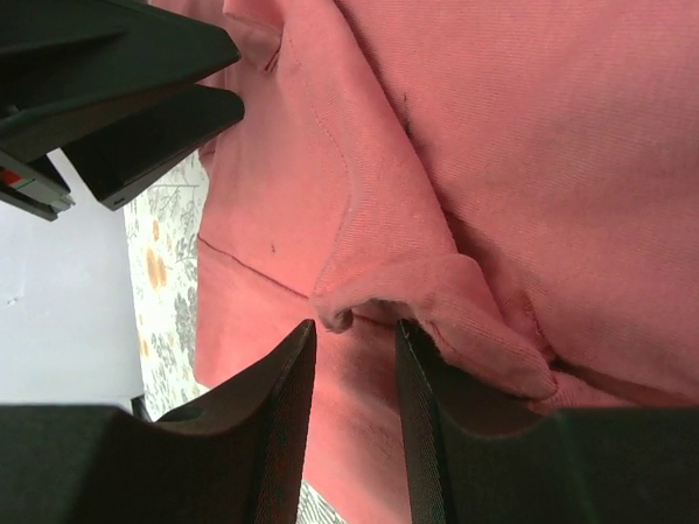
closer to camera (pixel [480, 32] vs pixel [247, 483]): Pixel [247, 483]
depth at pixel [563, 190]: 9.8 cm
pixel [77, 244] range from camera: 56.8 cm
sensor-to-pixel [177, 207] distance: 36.1 cm
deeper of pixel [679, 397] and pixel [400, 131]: Pixel [400, 131]
